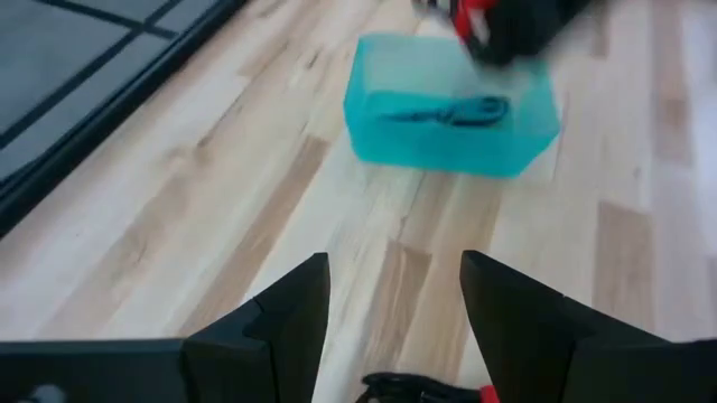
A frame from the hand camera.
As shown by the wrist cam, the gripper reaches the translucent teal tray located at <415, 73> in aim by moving up.
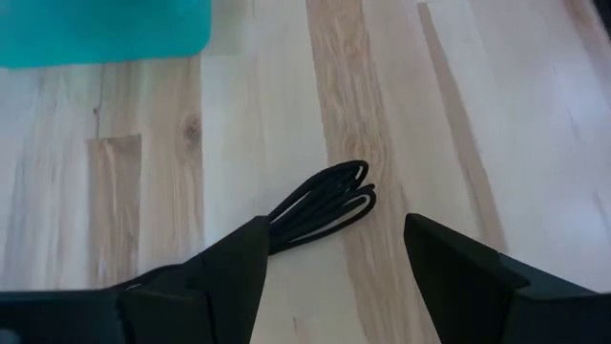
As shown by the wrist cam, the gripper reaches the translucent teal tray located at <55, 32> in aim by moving up.
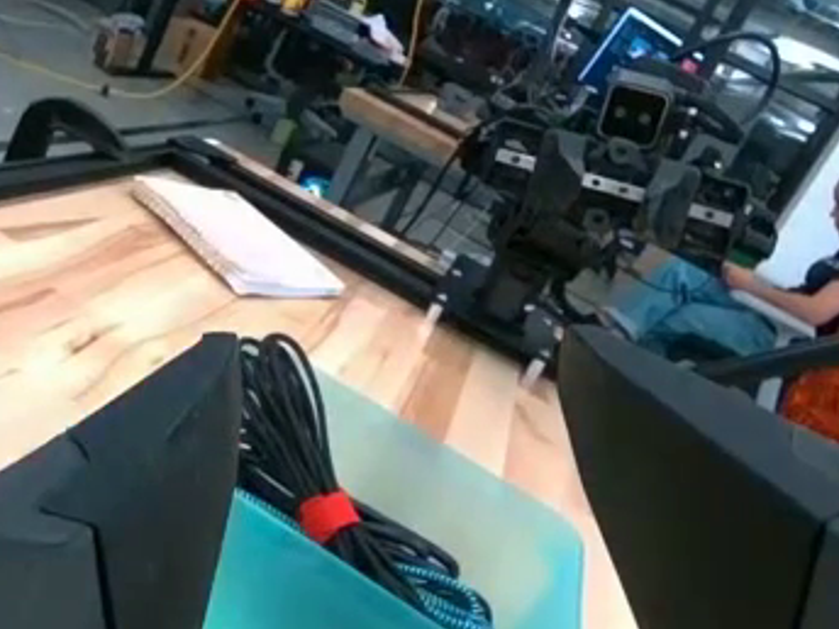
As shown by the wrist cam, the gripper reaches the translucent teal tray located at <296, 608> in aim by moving down.
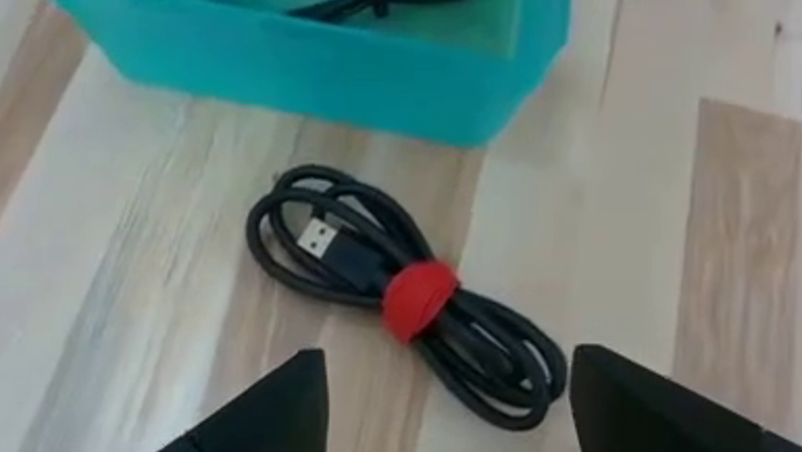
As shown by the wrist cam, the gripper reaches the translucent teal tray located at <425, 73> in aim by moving up.
